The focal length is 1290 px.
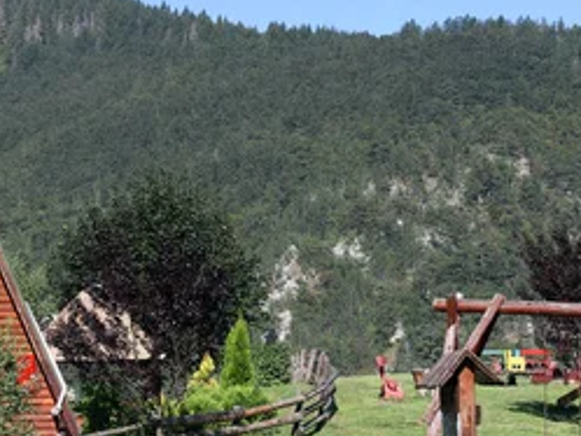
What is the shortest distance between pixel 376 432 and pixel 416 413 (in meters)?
3.90

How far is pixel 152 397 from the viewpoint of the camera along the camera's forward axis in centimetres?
2717

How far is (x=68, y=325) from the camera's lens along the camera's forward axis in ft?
89.6

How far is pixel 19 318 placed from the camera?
2883 centimetres

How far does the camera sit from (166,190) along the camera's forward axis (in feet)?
163

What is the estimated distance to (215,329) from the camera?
27.5 m

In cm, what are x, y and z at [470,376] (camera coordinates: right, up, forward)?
(206, -182, 1469)

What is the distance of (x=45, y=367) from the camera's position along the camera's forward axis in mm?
28795

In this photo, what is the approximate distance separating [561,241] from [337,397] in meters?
8.84

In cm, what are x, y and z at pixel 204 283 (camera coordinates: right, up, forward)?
(-176, -135, 2659)

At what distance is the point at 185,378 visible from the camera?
2735 cm

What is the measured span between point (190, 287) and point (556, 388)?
2442 centimetres

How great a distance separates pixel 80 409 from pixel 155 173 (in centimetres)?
1784

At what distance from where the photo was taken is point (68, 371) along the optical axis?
5862 centimetres

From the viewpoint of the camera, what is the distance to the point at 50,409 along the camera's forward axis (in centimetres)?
2900

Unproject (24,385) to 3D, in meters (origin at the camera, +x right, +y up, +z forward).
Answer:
(-5.42, -3.44, 26.56)

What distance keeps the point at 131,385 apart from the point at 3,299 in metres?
4.02

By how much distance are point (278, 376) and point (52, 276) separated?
1287 cm
